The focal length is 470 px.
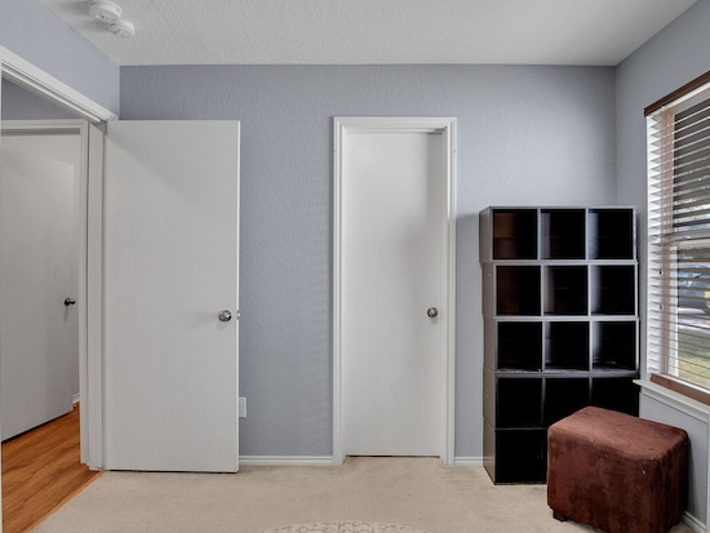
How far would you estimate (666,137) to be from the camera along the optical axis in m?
2.48

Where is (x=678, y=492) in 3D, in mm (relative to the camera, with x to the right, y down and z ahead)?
(1496, 1044, 2104)

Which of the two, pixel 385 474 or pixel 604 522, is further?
pixel 385 474

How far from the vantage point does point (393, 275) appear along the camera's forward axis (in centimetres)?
303

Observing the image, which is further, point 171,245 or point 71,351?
point 71,351

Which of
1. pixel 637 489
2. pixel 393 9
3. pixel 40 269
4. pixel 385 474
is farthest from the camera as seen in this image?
pixel 40 269

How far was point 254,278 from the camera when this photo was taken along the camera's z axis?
296 cm

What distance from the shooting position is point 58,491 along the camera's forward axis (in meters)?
2.63

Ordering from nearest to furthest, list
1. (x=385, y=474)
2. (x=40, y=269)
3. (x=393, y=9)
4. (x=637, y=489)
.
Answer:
(x=637, y=489) → (x=393, y=9) → (x=385, y=474) → (x=40, y=269)

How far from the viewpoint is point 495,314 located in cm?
267

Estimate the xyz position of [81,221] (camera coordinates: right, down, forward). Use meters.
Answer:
(-1.65, -0.27, 2.91)

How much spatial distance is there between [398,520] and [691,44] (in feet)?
8.89

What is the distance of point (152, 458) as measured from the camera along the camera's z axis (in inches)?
111

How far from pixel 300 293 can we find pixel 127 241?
1063 millimetres

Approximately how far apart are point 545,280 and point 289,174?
1683 mm

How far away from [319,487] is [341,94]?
2340mm

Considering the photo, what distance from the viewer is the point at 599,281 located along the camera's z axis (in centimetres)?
284

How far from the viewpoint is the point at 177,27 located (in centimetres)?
252

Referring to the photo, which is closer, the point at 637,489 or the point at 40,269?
the point at 637,489

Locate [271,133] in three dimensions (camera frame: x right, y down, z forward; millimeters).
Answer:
(-516, -828, 2953)

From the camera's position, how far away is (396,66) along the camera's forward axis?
9.61 feet

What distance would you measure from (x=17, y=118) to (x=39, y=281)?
1313 millimetres

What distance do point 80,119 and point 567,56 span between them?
2947 millimetres
